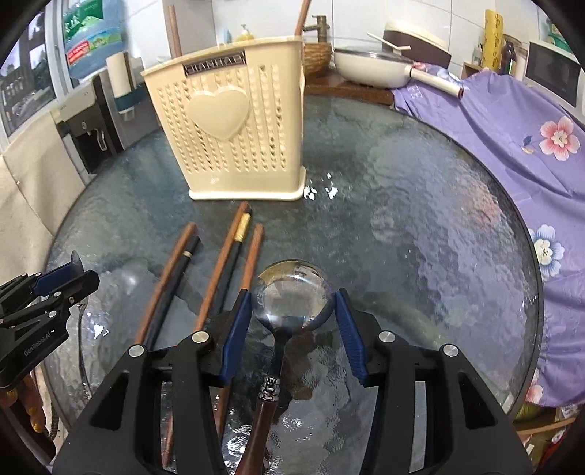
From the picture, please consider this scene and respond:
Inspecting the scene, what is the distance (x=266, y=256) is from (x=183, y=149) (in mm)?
134

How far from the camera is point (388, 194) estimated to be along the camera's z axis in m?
0.234

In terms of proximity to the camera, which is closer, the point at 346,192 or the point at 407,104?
the point at 346,192

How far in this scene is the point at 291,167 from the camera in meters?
0.205

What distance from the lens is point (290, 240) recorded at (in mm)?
198

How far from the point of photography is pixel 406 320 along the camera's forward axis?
143 millimetres

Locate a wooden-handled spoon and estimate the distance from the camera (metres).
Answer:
(291, 300), 0.113 metres

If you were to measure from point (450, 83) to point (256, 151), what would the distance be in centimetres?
66.9

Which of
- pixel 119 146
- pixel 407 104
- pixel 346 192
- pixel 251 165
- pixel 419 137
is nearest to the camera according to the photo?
pixel 251 165

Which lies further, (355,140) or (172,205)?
(355,140)

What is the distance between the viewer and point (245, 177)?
8.51 inches

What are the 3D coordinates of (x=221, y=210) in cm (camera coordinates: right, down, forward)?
(-7.5, -2.7, 22.9)

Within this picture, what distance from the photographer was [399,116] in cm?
40.9

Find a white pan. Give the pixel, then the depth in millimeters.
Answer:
[369,66], 510 millimeters

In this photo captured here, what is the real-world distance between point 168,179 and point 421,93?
736 mm

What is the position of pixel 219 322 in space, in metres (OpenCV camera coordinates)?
(-0.031, 0.037, 0.088)

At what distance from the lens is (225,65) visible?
0.417 feet

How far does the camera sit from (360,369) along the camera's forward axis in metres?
0.067

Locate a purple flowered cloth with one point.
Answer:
[512,146]
